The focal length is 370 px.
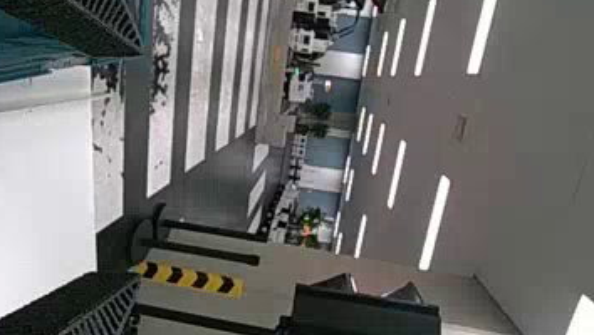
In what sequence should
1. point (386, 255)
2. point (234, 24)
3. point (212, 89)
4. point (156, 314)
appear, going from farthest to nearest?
point (386, 255) → point (234, 24) → point (212, 89) → point (156, 314)

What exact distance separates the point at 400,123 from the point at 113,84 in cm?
596.6

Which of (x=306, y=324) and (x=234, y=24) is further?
(x=234, y=24)

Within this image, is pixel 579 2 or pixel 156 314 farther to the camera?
pixel 579 2

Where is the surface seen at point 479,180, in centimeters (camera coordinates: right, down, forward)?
(167.3, 11.6, 342.4)

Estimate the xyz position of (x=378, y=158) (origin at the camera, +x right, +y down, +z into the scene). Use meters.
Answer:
(1.909, -0.220, 8.707)

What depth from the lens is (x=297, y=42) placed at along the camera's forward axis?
8970mm

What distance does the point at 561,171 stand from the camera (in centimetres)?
234.7

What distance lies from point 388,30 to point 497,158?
7.83 m

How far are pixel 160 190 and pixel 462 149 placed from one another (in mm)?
3062

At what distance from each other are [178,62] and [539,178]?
9.009ft

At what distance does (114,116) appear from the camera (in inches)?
80.01

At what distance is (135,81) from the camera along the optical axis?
220.0cm

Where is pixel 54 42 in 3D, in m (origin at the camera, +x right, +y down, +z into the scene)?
(-0.320, -0.165, 0.460)

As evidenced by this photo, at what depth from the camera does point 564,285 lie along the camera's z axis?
2166 millimetres

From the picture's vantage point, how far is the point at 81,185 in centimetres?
64.3

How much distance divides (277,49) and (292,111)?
10.369 ft

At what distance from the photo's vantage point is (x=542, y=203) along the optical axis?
2468 millimetres

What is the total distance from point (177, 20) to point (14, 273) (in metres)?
2.50

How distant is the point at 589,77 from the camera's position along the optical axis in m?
2.23

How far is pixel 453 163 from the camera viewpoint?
13.394ft

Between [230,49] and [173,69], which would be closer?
[173,69]

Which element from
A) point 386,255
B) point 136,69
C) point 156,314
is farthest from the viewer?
point 386,255
